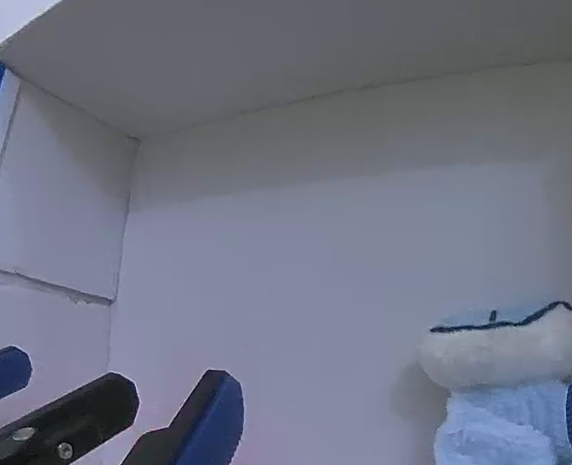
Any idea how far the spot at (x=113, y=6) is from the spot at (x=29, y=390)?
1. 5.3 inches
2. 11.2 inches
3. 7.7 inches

3

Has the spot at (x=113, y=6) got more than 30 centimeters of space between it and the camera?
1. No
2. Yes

1

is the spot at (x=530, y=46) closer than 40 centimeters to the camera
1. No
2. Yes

2

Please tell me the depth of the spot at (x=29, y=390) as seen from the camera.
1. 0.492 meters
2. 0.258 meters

2

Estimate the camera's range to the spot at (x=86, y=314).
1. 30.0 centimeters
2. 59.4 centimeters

1

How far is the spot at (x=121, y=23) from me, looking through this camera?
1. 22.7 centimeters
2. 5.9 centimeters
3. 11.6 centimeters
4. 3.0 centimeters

1

